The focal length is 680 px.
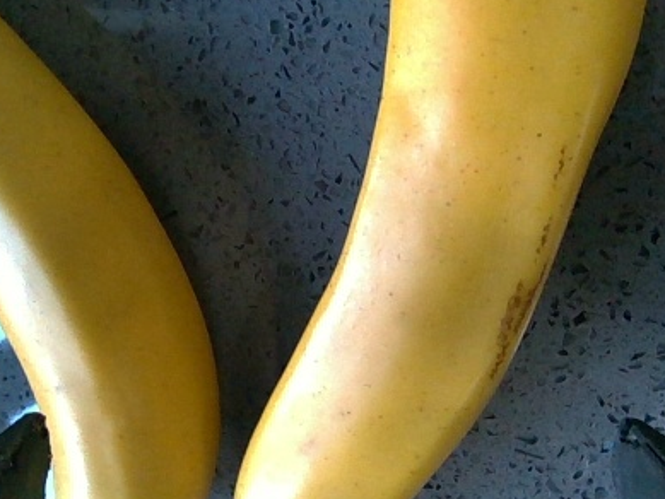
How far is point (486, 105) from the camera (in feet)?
0.32

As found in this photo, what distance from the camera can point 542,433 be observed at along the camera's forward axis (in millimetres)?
145

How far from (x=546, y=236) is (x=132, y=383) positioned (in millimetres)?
85

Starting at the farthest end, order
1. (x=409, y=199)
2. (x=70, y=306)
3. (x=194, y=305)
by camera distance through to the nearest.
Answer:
(x=194, y=305) > (x=70, y=306) > (x=409, y=199)

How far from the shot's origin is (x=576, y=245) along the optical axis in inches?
5.28

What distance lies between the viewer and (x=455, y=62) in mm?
97

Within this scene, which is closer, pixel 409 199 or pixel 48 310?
pixel 409 199

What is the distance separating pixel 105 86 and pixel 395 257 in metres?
0.09

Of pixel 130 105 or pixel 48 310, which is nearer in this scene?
pixel 48 310

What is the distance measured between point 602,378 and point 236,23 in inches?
4.08

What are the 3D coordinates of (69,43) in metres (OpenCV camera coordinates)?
(-0.062, -0.048, 0.157)

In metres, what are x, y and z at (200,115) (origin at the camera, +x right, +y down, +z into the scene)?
(-0.029, -0.030, 0.151)

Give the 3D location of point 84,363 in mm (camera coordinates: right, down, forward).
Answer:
(-50, 23, 132)

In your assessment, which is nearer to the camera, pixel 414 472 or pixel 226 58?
pixel 414 472

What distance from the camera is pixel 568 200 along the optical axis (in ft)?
0.32

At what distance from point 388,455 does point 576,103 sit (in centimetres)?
6.4

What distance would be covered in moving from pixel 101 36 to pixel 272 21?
42 mm

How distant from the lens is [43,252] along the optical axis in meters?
0.13

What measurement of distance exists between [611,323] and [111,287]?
9.9 centimetres

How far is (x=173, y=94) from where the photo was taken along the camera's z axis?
15.2 cm

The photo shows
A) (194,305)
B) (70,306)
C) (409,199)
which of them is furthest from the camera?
(194,305)

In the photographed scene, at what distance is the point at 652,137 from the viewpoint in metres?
0.12

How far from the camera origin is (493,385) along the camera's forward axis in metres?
0.11
